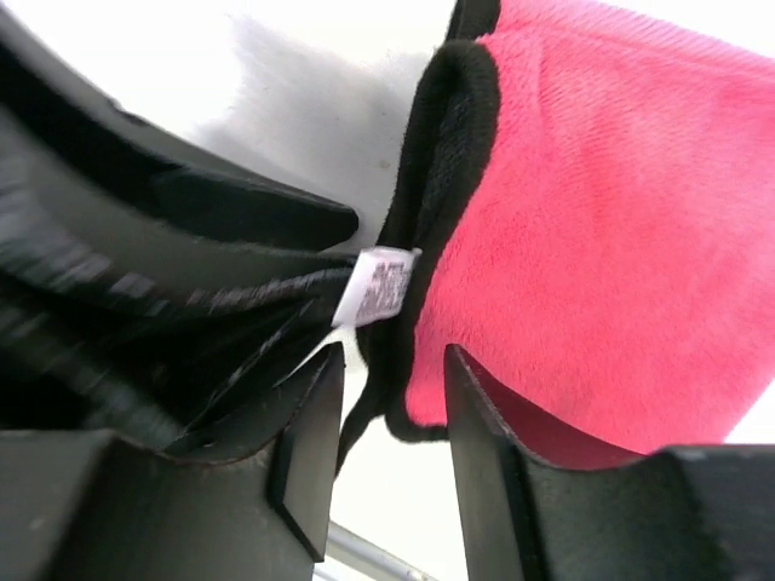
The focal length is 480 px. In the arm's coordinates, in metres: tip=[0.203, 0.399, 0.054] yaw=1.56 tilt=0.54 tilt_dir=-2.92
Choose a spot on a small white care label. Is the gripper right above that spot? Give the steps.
Small white care label: pixel (375, 291)
Going straight down, the gripper lands at: (398, 336)
Error right in the picture ≈ -0.004 m
Error up in the picture ≈ 0.022 m
Picture right, in the arm's axes = (cos(yaw), sin(yaw)) = (cos(1.56), sin(1.56)) = (0.011, 1.000)
Picture up, in the arm's axes = (-sin(yaw), cos(yaw)) = (-1.000, 0.011)
Move = error right · picture right + error up · picture up = -0.004 · (0.011, 1.000) + 0.022 · (-1.000, 0.011) = (-0.022, -0.004) m
New position = tip + move = (0.203, 0.399) + (-0.022, -0.004) = (0.181, 0.395) m
Distance to move = √((-0.022)² + (-0.004)²) = 0.022 m
Lined up (within 0.02 m)? 0.022 ≥ 0.02, so no
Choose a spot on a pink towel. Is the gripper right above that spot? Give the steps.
Pink towel: pixel (585, 200)
Going straight down, the gripper lands at: (398, 336)
Error right in the picture ≈ 0.058 m
Error up in the picture ≈ 0.046 m
Picture right, in the arm's axes = (cos(yaw), sin(yaw)) = (cos(1.56), sin(1.56)) = (0.011, 1.000)
Picture up, in the arm's axes = (-sin(yaw), cos(yaw)) = (-1.000, 0.011)
Move = error right · picture right + error up · picture up = 0.058 · (0.011, 1.000) + 0.046 · (-1.000, 0.011) = (-0.045, 0.059) m
New position = tip + move = (0.203, 0.399) + (-0.045, 0.059) = (0.158, 0.458) m
Distance to move = √((-0.045)² + 0.059²) = 0.074 m
Lined up (within 0.02 m)? 0.074 ≥ 0.02, so no
